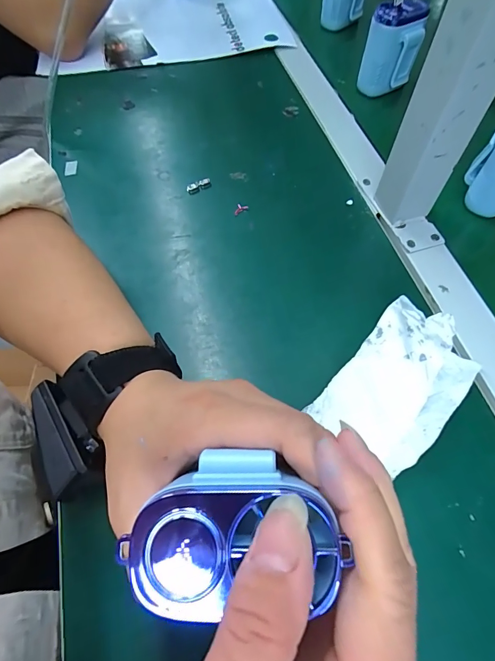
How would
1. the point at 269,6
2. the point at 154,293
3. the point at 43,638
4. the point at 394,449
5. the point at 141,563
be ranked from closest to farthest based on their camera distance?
1. the point at 141,563
2. the point at 43,638
3. the point at 394,449
4. the point at 154,293
5. the point at 269,6

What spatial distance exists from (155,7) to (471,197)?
1.946 ft

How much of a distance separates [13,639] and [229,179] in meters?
0.37

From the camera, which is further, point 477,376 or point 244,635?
point 477,376

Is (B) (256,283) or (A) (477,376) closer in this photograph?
(A) (477,376)

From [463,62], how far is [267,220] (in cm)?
17.9

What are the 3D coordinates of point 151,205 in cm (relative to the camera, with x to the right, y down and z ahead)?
(-9.3, -12.2, 36.2)

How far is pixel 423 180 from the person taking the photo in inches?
11.91

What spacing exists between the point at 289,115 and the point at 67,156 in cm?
25.2

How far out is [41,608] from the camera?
0.20m

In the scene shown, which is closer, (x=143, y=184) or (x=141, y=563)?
(x=141, y=563)

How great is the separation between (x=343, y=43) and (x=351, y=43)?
0.45 inches

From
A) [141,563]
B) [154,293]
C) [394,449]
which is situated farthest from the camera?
[154,293]

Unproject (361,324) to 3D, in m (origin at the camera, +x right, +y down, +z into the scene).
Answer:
(0.091, -0.005, 0.296)

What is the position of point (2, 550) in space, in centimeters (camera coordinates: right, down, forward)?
(-12.4, 11.1, 19.5)

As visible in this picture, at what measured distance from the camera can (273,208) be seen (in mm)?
351

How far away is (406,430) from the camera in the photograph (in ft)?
0.82

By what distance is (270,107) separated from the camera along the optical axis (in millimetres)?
437

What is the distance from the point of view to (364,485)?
0.12 meters

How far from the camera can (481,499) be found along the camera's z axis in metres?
0.24

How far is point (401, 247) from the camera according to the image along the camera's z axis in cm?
33.0

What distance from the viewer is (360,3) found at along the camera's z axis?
19.82 inches

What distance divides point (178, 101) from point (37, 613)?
49.1cm
